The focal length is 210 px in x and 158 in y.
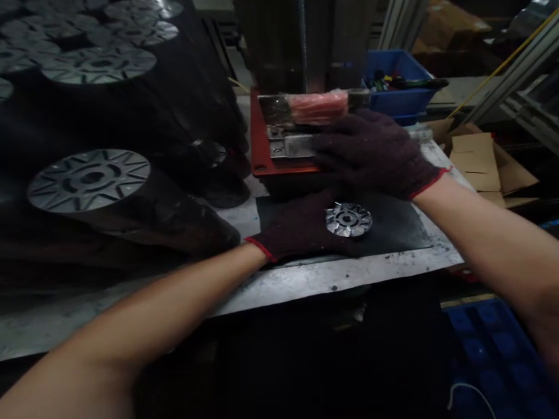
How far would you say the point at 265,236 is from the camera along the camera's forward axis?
28.5 centimetres

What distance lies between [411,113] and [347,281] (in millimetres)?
428

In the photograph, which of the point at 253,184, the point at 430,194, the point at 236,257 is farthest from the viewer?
the point at 253,184

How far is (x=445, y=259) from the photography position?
10.96 inches

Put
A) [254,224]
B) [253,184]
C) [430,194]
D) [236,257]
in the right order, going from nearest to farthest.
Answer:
[430,194] → [236,257] → [254,224] → [253,184]

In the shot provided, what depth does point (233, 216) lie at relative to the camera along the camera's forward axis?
0.391 m

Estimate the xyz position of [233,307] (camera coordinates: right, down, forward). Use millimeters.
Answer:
(-59, 174, 299)

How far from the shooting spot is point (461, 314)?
0.668 meters

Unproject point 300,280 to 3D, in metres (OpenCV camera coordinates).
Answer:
(0.031, 0.137, 0.305)

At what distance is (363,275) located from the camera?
29.1 centimetres

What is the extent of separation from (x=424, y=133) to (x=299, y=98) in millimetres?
300

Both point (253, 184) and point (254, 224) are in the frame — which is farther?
point (253, 184)

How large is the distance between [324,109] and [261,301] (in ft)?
1.100

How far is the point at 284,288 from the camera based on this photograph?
0.997 feet

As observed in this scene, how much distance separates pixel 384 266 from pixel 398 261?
0.026m

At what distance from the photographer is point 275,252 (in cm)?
28.1

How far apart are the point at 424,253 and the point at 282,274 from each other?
22.4 centimetres

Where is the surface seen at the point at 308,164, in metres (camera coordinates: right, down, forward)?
(0.039, -0.079, 0.282)

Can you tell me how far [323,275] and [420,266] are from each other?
15.2 cm

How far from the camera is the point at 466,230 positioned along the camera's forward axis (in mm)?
185

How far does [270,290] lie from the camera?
306 millimetres

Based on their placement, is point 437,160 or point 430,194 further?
point 437,160
